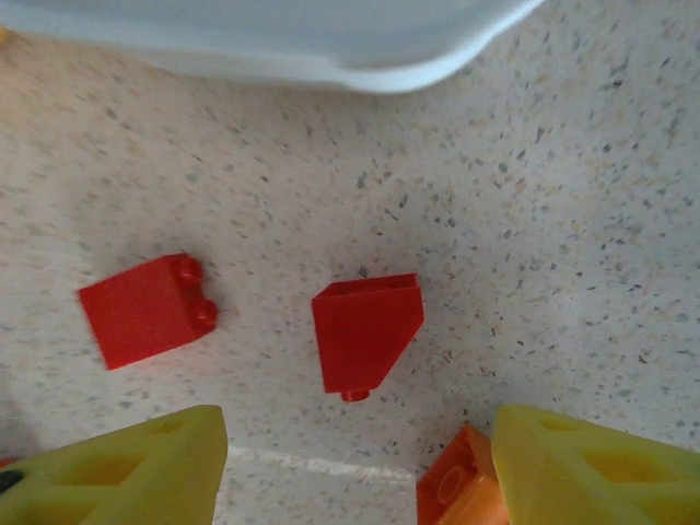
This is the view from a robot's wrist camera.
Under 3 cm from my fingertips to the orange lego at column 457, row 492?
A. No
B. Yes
A
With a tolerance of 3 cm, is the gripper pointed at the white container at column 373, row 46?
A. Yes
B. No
B
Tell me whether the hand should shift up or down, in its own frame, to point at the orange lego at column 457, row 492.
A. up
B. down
B
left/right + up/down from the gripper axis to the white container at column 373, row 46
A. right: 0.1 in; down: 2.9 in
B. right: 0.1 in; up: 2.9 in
B
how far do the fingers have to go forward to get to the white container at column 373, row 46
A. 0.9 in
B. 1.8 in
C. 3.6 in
A
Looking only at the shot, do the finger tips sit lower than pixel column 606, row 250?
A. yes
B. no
A
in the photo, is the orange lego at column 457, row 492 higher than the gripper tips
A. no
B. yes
A
